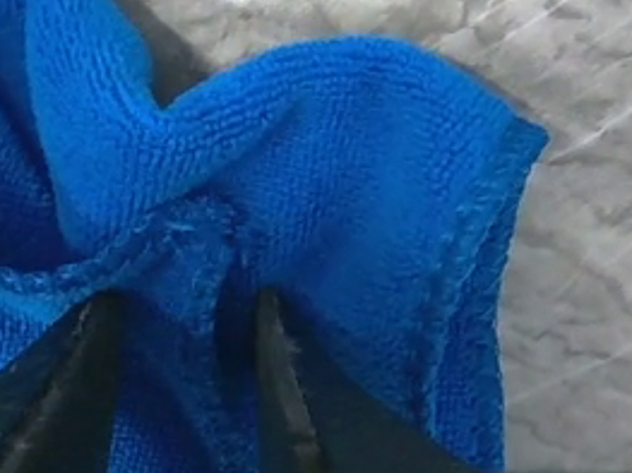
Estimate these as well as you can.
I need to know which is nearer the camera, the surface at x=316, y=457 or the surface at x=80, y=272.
the surface at x=316, y=457
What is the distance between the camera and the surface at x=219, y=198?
145 mm
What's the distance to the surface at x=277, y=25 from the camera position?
145 mm
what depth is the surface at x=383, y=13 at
142 mm
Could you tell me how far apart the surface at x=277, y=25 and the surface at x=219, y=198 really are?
28 mm
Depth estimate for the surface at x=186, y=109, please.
138 mm
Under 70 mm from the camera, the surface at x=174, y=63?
no
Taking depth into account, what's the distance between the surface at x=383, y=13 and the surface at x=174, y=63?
34 mm
